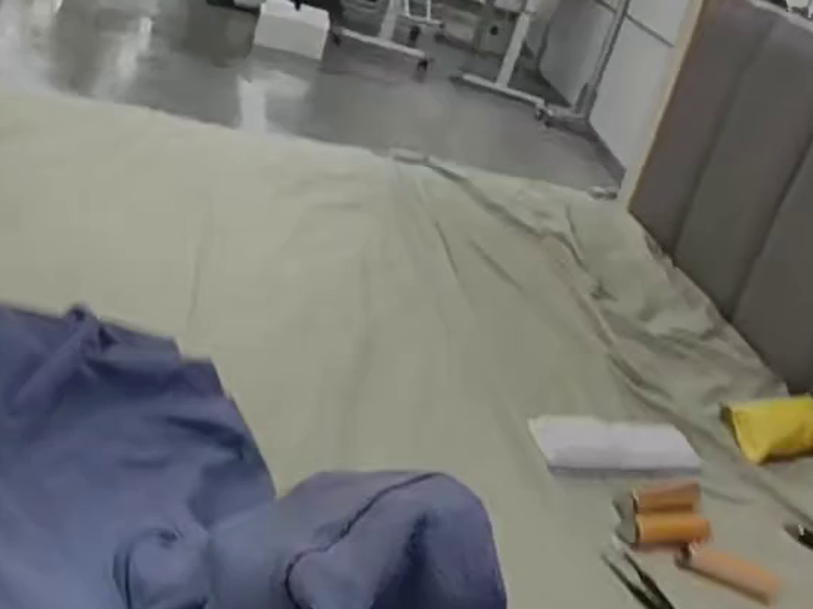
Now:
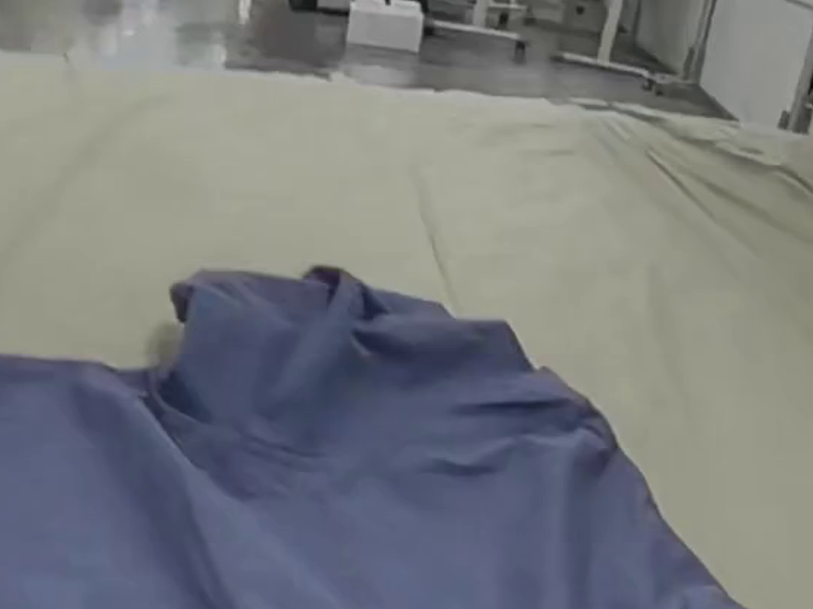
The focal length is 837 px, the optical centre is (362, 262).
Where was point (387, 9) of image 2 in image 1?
[295, 15]
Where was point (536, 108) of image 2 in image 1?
[356, 157]
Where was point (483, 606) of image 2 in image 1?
[123, 562]
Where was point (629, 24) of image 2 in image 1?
[533, 52]
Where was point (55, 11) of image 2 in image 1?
out of view
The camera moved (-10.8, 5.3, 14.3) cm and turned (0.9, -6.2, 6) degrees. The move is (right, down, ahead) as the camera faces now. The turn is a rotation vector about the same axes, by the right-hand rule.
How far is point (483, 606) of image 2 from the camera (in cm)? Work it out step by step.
Match in image 1: (123, 562)
Lens distortion: too large to triangulate
Depth ≈ 28.4 cm
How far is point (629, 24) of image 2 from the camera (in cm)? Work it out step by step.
Match in image 1: (533, 52)
Lens distortion: too large to triangulate
Depth ≈ 402.1 cm
